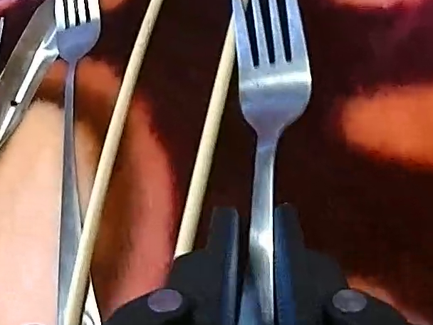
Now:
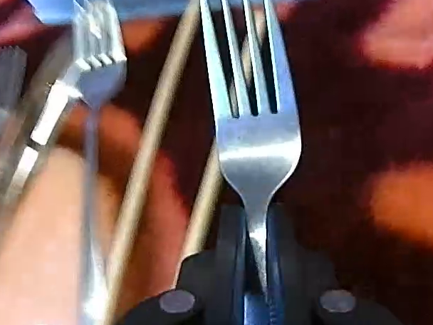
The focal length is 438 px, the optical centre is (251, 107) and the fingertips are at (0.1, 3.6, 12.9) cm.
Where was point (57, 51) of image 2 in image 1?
[36, 19]
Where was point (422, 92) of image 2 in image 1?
[387, 27]
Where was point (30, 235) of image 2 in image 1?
[10, 186]
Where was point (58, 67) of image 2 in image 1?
[37, 33]
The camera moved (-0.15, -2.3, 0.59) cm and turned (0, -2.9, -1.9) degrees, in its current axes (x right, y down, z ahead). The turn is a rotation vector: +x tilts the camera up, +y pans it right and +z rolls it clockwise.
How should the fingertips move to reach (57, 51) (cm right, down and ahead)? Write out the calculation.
Match in image 1: (36, 19)
Lens distortion: too large to triangulate
Depth ~ 20.1 cm
Right of the camera ~ -9.6 cm
Down from the camera ~ -2.8 cm
From the fingertips = (right, down, depth) - fingertips = (-9.6, -2.8, 20.1) - (0.1, 3.6, 12.9) = (-9.7, -6.4, 7.2) cm
Between the fingers? no
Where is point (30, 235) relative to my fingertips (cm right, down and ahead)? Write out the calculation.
Match in image 1: (10, 186)
Lens distortion: too large to triangulate
Depth ~ 15.5 cm
Right of the camera ~ -8.9 cm
Down from the camera ~ 5.2 cm
From the fingertips = (right, down, depth) - fingertips = (-8.9, 5.2, 15.5) - (0.1, 3.6, 12.9) = (-9.0, 1.6, 2.6) cm
Between the fingers? no
